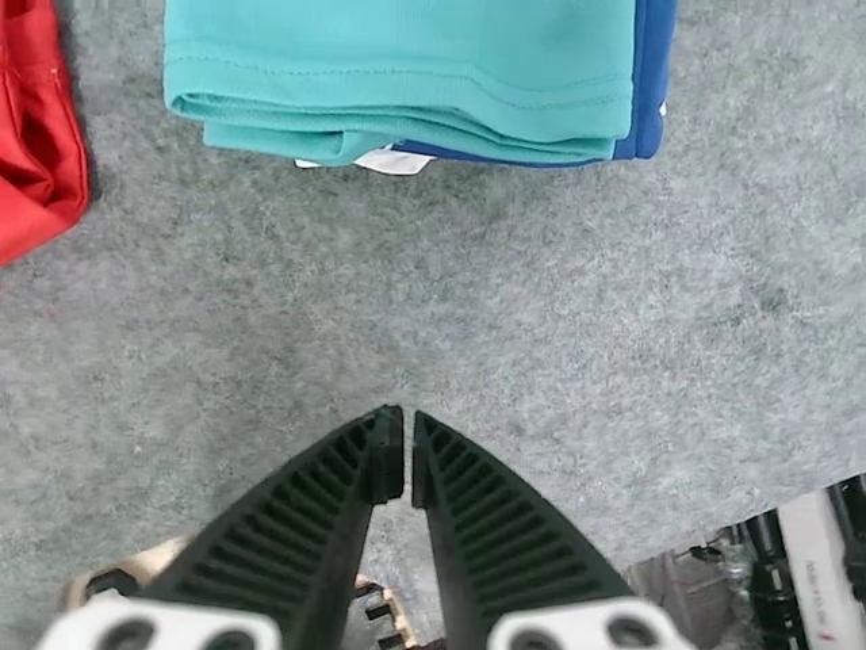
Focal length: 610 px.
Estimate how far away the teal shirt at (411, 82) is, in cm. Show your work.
Real size ~ 13.9 cm
Opposite edges: (164, 82), (631, 82)
Size in the image = 631 - 164 = 467 px
Depth = focal length * real size / size in the image = 610 * 13.9 / 467 = 18.2 cm
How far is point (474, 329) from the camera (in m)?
0.263
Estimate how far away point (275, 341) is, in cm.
25.1
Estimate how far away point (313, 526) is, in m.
0.094
